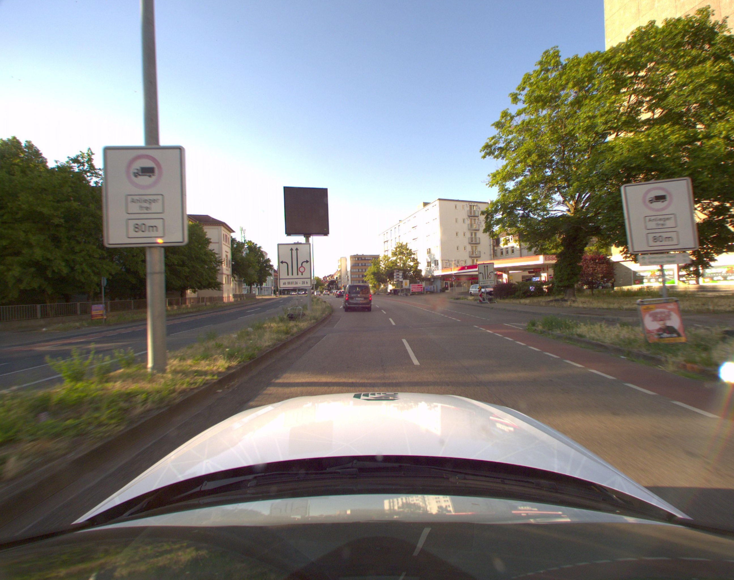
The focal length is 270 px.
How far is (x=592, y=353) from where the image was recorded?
20.5 ft

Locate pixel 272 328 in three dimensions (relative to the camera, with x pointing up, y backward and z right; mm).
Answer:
(-1292, -8875, -3220)

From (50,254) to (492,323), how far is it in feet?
79.9

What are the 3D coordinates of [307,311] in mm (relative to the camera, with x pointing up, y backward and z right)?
(-1295, -15374, -3624)

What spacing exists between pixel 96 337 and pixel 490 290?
98.5 feet

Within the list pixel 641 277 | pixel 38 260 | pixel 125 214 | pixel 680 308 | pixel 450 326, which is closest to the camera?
pixel 125 214

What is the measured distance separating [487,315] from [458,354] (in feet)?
30.2

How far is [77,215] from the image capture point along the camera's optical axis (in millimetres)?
20463

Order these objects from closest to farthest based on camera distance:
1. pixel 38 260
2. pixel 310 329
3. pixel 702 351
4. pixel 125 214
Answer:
pixel 125 214, pixel 702 351, pixel 310 329, pixel 38 260

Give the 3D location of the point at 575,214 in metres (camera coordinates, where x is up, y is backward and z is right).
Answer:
(4.39, -16.50, 12.24)

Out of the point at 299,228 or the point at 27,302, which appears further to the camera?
the point at 27,302

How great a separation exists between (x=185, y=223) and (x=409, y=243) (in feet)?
212

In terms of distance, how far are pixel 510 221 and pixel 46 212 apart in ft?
89.4

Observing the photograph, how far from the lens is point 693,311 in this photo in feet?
40.4

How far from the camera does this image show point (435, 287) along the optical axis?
182ft

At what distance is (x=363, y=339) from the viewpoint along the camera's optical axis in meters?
8.35

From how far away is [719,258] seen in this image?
24953mm

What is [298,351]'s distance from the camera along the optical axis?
6821mm

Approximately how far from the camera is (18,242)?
15950 mm

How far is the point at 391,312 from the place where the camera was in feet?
58.0

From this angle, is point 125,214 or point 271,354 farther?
point 271,354

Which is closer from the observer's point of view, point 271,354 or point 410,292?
point 271,354

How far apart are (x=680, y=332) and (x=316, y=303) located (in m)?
19.5
